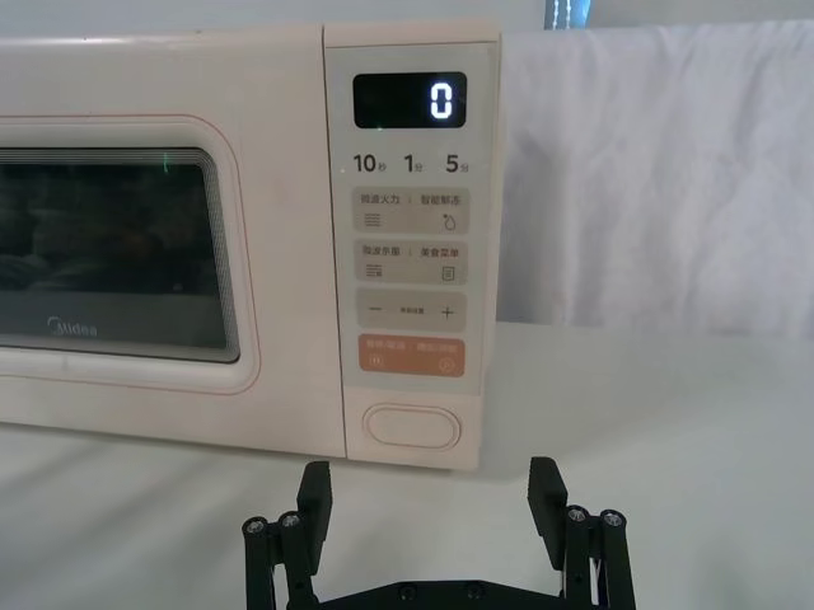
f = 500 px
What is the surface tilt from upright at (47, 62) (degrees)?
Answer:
1°.
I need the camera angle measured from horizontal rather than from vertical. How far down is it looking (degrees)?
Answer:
21°.
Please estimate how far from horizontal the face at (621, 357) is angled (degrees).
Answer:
0°.
